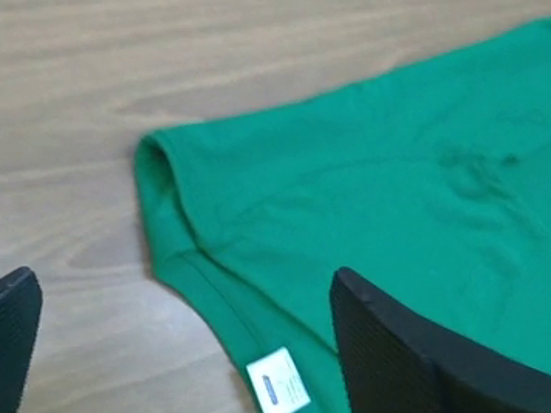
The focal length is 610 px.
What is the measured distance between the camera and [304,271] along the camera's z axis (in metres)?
0.344

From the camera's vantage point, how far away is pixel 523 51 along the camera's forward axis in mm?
476

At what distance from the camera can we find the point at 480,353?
0.315 ft

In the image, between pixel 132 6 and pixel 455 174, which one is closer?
pixel 132 6

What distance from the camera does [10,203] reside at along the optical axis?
29.0 cm

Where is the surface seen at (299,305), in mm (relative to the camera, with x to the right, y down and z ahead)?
(12, 54, 338)

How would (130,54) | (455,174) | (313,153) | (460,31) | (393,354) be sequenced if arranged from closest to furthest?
(393,354), (130,54), (313,153), (455,174), (460,31)

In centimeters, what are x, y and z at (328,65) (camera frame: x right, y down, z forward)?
(3.4, -9.2, 40.0)

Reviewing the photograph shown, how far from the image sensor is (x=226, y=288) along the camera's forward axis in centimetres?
32.2

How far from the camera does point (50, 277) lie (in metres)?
0.289

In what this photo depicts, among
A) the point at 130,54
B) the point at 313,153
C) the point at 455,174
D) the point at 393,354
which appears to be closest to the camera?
the point at 393,354

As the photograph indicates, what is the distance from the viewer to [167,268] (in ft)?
1.021

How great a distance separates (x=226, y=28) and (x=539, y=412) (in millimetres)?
340

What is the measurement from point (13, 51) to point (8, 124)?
1.67 inches

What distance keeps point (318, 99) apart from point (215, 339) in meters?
0.163

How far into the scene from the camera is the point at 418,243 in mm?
383

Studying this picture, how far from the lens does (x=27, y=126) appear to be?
30.4 centimetres

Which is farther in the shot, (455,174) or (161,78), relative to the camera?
(455,174)

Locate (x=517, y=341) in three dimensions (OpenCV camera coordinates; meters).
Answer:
(0.152, 0.085, 0.400)

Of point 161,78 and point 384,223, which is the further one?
point 384,223

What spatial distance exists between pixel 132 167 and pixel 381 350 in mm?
232

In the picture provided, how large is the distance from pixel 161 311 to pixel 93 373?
4.6 cm

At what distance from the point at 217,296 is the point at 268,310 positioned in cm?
3.0
